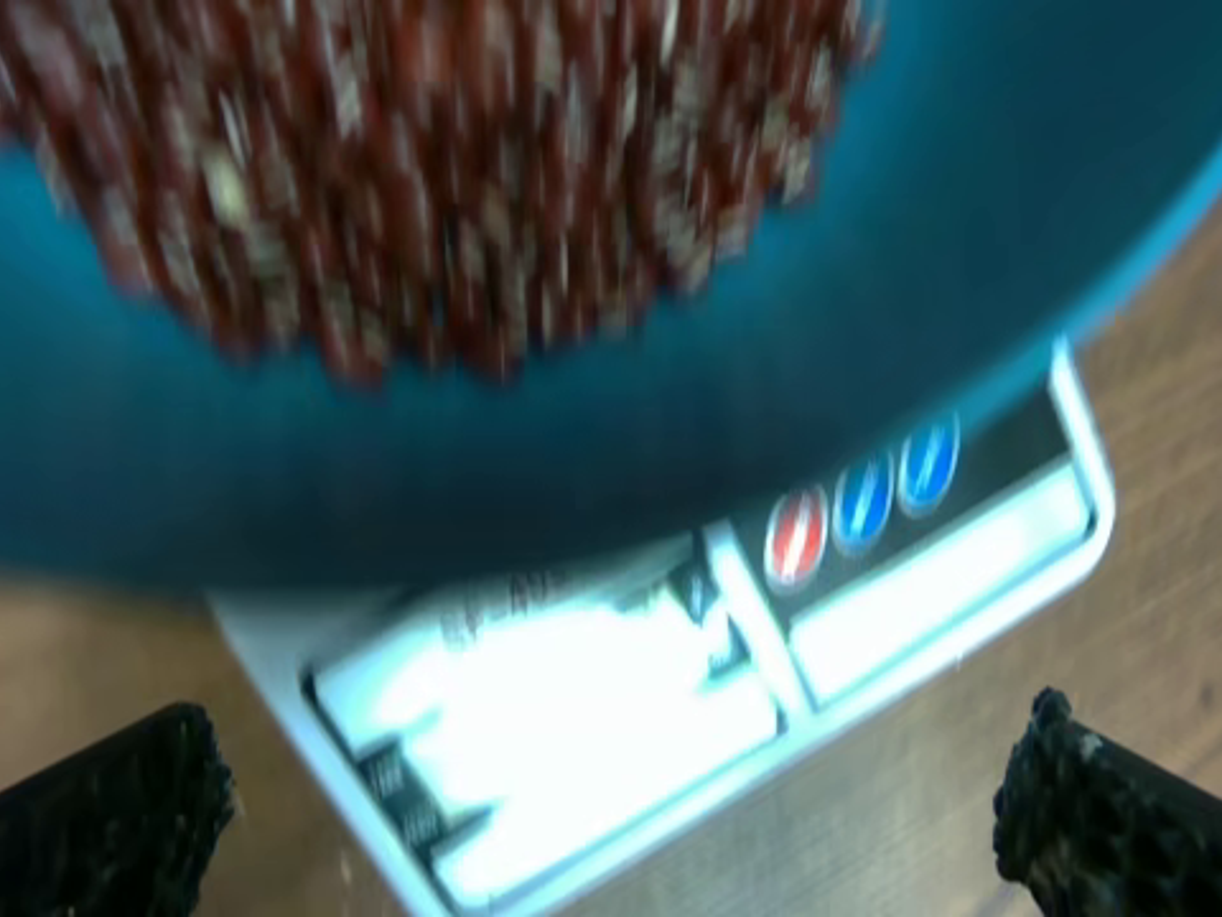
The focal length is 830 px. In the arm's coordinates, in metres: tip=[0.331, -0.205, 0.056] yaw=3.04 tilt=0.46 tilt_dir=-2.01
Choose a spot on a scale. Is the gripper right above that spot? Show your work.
Scale: at (533, 714)
Where the gripper would land: (578, 649)
Offset right in the image ≈ -0.008 m
Offset up in the image ≈ -0.012 m
Image right, in the arm's axes = (cos(yaw), sin(yaw)) = (cos(3.04), sin(3.04)) = (-0.995, 0.101)
Image up, in the arm's axes = (-sin(yaw), cos(yaw)) = (-0.101, -0.995)
Move = offset right × image right + offset up × image up = -0.008 × (-0.995, 0.101) + (-0.012) × (-0.101, -0.995) = (0.009, 0.011) m
Goal = tip + move = (0.331, -0.205) + (0.009, 0.011) = (0.340, -0.194) m
Length of the move = √(0.009² + 0.011²) = 0.014 m
Lined up (within 0.02 m)? 0.014 < 0.02, so yes
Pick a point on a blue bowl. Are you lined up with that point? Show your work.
Blue bowl: at (42, 434)
Where the gripper would land: (578, 649)
Offset right in the image ≈ -0.053 m
Offset up in the image ≈ 0.036 m
Image right, in the arm's axes = (cos(yaw), sin(yaw)) = (cos(3.04), sin(3.04)) = (-0.995, 0.101)
Image up, in the arm's axes = (-sin(yaw), cos(yaw)) = (-0.101, -0.995)
Move = offset right × image right + offset up × image up = -0.053 × (-0.995, 0.101) + 0.036 × (-0.101, -0.995) = (0.049, -0.041) m
Goal = tip + move = (0.331, -0.205) + (0.049, -0.041) = (0.380, -0.246) m
Length of the move = √(0.049² + (-0.041)²) = 0.064 m
Lined up (within 0.02 m)? 0.064 ≥ 0.02, so no
